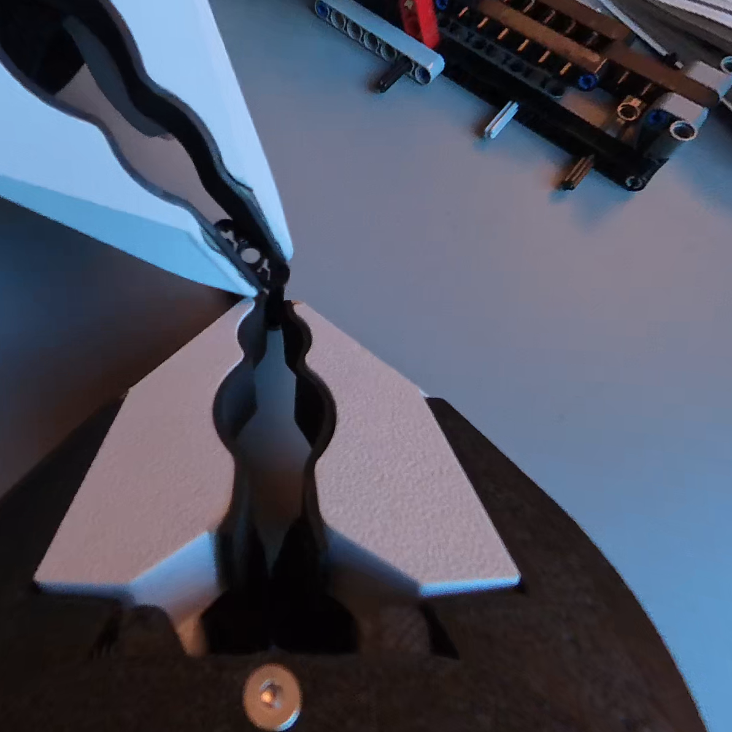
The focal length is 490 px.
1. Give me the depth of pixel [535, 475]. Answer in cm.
Approx. 16 cm
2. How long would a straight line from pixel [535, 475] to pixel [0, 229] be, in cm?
Approx. 19 cm
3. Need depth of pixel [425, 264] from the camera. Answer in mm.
Approx. 168 mm
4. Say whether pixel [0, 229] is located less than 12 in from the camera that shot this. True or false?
True
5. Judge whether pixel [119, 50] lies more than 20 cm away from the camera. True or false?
False
